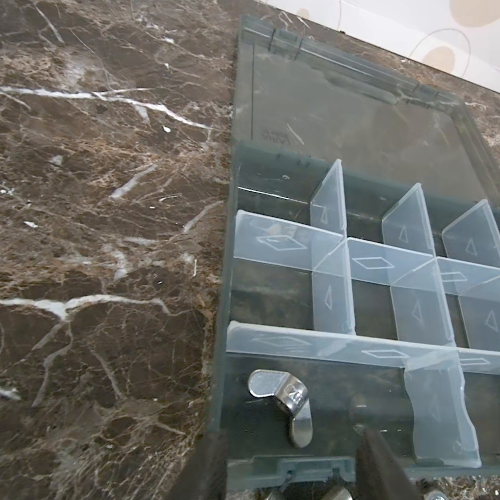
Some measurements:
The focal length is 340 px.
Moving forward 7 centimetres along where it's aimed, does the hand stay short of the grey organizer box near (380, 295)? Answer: yes
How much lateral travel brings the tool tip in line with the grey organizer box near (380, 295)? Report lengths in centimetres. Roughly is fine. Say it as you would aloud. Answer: right eight centimetres
